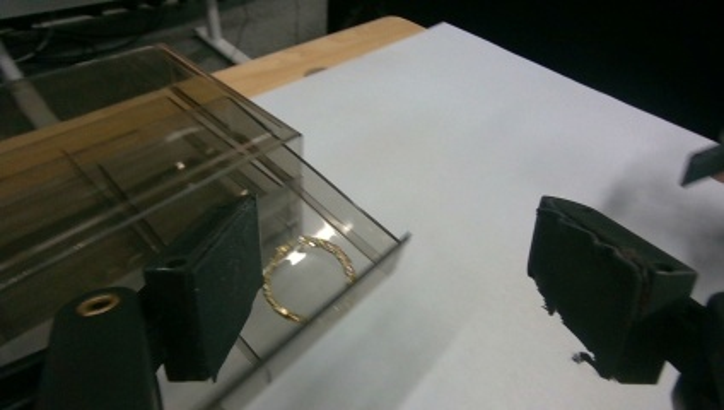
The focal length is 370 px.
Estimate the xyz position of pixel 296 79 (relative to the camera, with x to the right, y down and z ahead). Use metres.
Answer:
(-0.081, -0.155, 0.455)

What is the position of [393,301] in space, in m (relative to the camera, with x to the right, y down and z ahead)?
(0.021, 0.065, 0.252)

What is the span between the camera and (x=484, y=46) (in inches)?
21.26

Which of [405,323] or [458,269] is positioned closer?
[405,323]

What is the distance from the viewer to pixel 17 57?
54.17 inches

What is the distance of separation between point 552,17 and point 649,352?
815 millimetres

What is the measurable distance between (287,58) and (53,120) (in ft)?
1.040

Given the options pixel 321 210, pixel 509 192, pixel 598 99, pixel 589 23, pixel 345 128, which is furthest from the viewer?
pixel 589 23

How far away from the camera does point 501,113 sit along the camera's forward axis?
42.5cm

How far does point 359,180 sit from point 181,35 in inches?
68.57

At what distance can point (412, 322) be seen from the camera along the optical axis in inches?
9.57

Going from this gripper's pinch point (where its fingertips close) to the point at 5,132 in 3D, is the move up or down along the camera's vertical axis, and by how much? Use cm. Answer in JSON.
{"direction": "up", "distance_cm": 4.8}

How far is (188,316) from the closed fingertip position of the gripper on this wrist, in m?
0.064

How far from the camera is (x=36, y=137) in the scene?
216 millimetres

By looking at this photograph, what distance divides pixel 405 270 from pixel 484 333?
0.067 m

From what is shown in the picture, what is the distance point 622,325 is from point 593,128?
1.426ft

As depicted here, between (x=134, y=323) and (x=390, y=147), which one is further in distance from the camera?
(x=390, y=147)

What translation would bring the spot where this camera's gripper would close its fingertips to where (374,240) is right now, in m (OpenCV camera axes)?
(-0.004, 0.009, 0.061)

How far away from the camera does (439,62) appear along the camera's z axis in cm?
49.2

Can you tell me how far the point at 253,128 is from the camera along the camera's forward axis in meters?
0.201

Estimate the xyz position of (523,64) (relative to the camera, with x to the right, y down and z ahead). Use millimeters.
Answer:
(226, -198, 518)

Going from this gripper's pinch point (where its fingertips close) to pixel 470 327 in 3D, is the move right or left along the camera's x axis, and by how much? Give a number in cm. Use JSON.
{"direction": "right", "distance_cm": 6.2}

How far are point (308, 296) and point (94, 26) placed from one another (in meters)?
1.967

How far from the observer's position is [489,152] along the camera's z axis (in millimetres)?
374

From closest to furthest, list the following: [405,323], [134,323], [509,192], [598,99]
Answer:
[134,323] < [405,323] < [509,192] < [598,99]

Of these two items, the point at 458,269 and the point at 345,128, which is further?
the point at 345,128

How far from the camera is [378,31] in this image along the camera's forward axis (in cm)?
57.5
